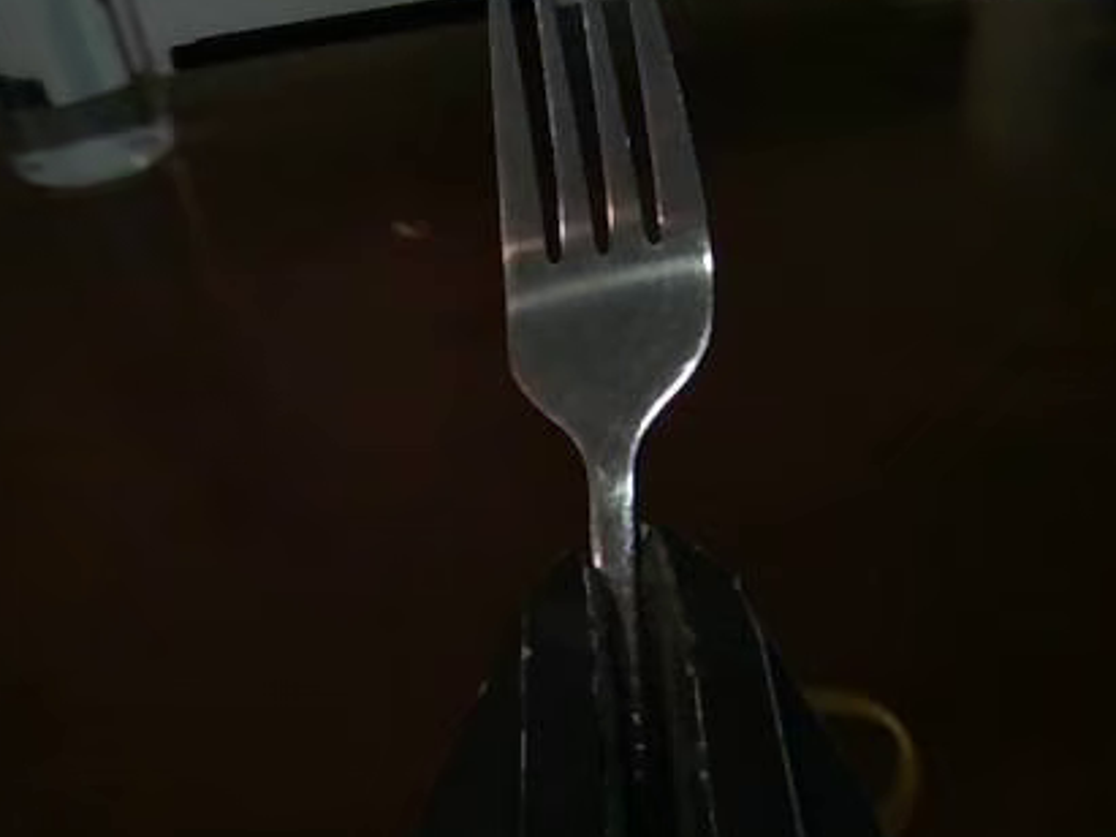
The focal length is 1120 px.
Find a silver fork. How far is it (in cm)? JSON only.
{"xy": [609, 327], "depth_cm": 11.8}
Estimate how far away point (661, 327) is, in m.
0.118
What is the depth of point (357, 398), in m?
0.321
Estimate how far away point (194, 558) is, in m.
0.267
